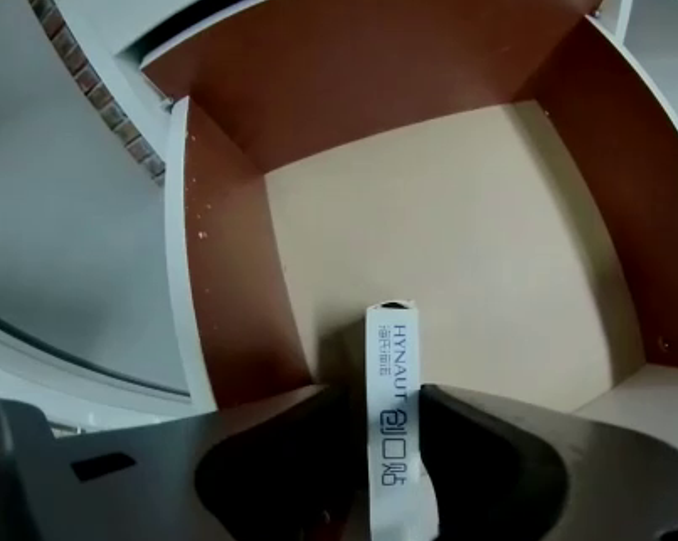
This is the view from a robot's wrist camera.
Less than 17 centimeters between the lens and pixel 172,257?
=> Yep
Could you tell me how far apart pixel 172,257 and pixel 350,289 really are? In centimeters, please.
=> 10.4 centimeters
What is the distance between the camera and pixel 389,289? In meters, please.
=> 0.159 meters
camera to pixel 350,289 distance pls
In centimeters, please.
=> 16.5 centimeters
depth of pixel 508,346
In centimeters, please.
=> 13.8 centimeters
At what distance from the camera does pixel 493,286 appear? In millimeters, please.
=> 145 millimeters
